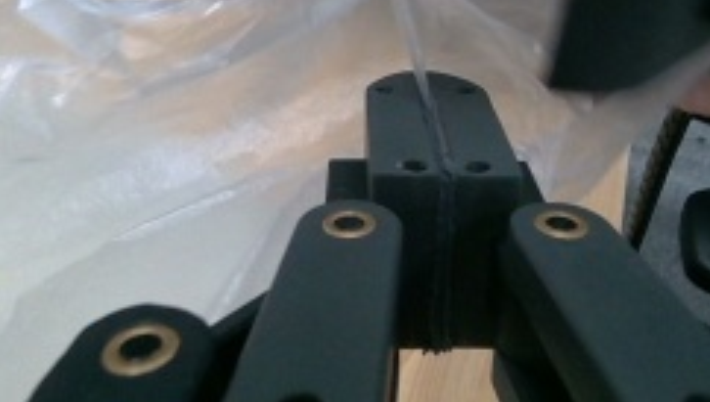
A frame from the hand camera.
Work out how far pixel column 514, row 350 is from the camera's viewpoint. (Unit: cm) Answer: approximately 8.2 cm
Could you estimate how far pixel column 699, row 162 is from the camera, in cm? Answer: approximately 153.3 cm
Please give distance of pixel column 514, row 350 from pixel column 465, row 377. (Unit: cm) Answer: approximately 24.3 cm
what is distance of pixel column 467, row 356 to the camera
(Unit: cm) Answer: approximately 32.2 cm
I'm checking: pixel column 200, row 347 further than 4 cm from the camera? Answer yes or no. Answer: yes
